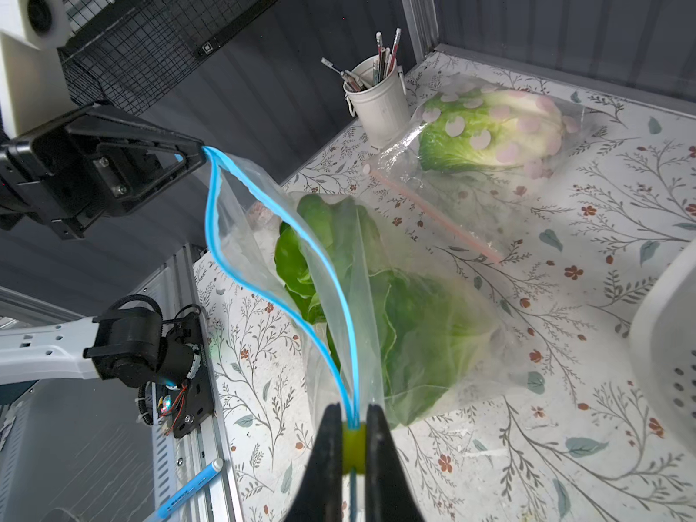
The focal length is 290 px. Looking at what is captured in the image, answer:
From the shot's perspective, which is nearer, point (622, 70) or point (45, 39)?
point (45, 39)

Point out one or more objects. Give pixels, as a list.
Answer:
- zip-top bag (247, 235)
- chinese cabbages (423, 325)

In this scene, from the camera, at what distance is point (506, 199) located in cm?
39.5

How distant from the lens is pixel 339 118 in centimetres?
69.8

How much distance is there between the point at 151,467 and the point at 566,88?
0.823 meters

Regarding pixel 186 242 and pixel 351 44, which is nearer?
pixel 351 44

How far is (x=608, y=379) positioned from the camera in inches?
10.40

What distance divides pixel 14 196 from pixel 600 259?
508 mm

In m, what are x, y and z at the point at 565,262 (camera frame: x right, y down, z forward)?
(0.248, 0.002, 0.325)

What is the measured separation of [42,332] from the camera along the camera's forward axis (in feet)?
1.302

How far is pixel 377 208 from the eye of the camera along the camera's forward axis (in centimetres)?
49.9

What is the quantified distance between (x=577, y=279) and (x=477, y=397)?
0.163m

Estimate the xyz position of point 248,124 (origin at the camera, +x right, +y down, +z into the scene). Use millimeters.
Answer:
(-207, -266, 614)

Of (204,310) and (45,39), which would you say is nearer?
(45,39)

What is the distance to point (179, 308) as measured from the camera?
60.3cm

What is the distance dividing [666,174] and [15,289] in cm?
107.6

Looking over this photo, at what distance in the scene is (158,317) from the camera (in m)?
0.447

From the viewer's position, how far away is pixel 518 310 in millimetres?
325
